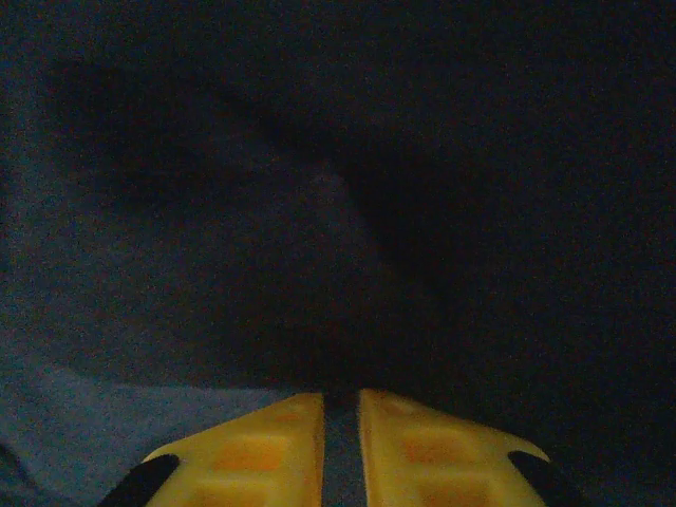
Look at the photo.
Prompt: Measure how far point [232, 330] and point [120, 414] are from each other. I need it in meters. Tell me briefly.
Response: Roughly 0.054 m.

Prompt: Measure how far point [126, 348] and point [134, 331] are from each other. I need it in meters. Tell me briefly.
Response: Roughly 0.008 m.

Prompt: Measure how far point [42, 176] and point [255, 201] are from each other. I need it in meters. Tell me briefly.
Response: Roughly 0.053 m.

